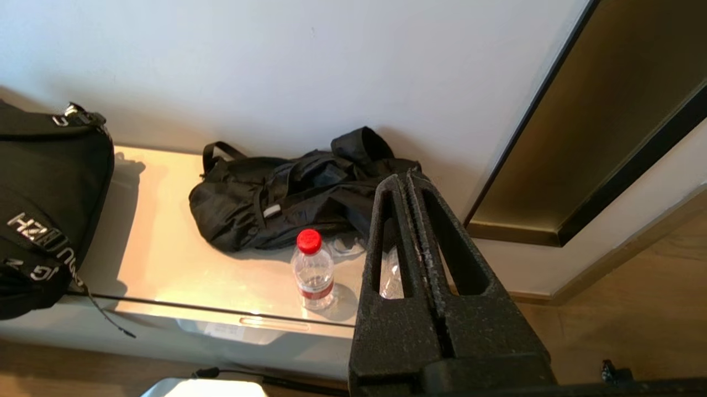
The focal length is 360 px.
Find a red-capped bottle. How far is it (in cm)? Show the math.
Position in the image: (312, 268)
Edge pixels: (295, 274), (334, 263)
Size in pixels = √((334 - 295)² + (274 - 263)²) = 41 px
Physical size ≈ 5.9 cm
Depth = focal length · physical size / size in pixels = 360 · 5.9 / 41 = 51.8 cm
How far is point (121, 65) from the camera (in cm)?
63.1
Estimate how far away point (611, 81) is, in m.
0.574
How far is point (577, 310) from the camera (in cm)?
159.8
